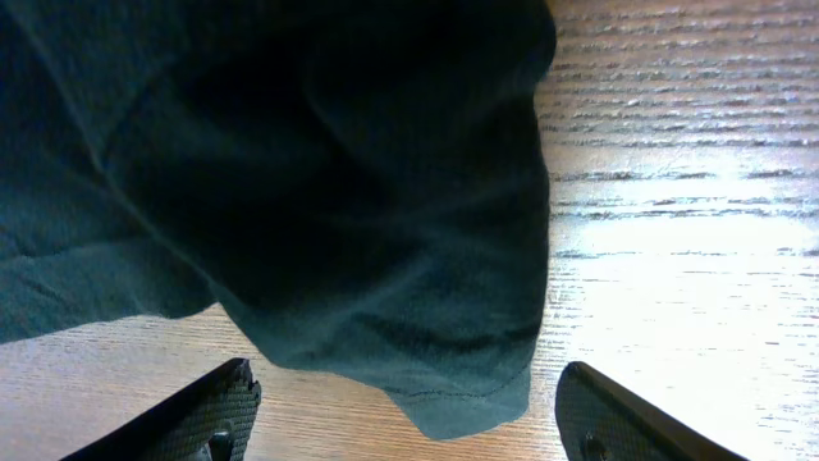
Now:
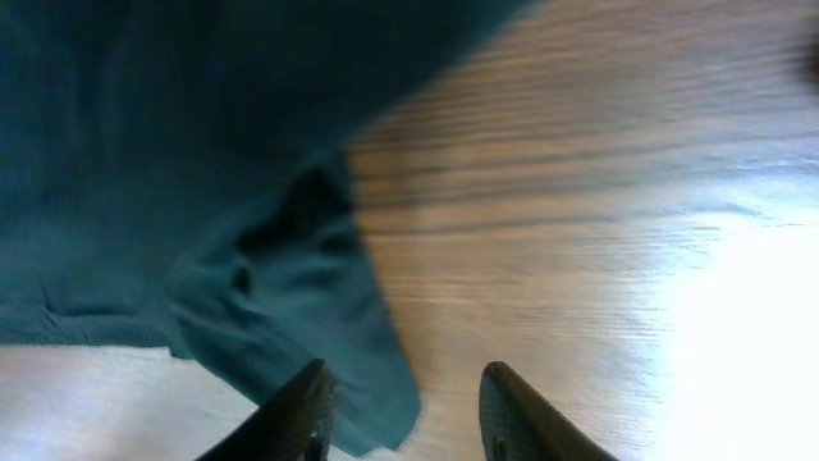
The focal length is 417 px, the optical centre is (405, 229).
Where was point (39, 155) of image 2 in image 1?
out of view
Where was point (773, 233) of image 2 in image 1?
out of view
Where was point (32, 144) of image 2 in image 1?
out of view
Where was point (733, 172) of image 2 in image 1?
out of view
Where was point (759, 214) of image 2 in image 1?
out of view
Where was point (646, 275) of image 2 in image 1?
out of view
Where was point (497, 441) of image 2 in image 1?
on the gripper
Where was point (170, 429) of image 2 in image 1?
out of view
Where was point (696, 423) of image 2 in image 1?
out of view
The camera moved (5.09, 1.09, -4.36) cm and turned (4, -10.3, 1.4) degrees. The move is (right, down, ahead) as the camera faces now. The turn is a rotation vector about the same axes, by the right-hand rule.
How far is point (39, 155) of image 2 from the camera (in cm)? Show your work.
Same point in image 1: out of view, so can't triangulate
Estimated depth: about 17.8 cm
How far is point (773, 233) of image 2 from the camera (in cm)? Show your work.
Same point in image 1: out of view, so can't triangulate
Estimated depth: about 10.4 cm
